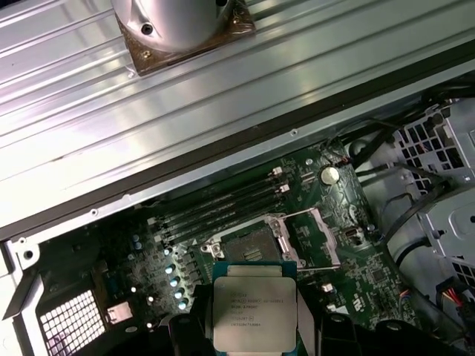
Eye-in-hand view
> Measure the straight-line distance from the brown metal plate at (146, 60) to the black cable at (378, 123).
296mm
